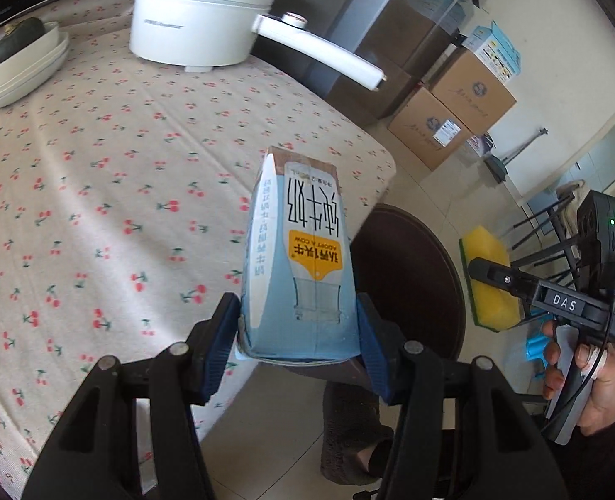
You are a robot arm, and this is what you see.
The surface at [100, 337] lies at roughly 4.9 inches from the camera.
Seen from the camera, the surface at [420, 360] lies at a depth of 2.9 inches.
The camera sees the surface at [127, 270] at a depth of 5.6 inches.
